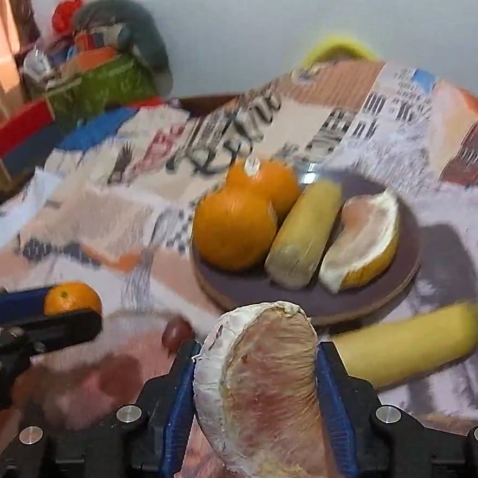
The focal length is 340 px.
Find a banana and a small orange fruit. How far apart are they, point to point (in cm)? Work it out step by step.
Banana: at (386, 352), depth: about 17.5 cm
Small orange fruit: at (233, 222), depth: about 23.3 cm
Gap across the image: about 12.0 cm
Depth gap = 23.3 - 17.5 = 5.8 cm
Total distance = sqrt(gap across the image^2 + depth gap^2) = sqrt(12.0^2 + 5.8^2) = 13.3 cm
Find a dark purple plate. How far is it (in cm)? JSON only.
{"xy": [233, 290], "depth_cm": 24.6}
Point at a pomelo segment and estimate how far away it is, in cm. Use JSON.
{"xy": [254, 381], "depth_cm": 9.8}
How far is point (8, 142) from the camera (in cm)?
80.4
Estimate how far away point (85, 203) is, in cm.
39.6
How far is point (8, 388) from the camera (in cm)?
9.3
